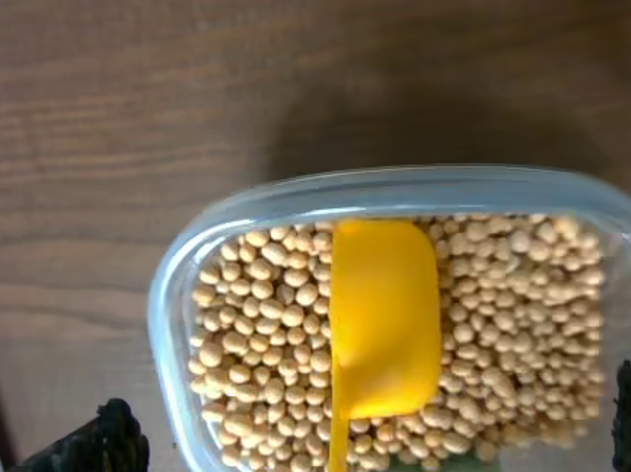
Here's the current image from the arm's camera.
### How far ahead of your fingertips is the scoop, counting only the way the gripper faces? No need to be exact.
approx. 4 cm

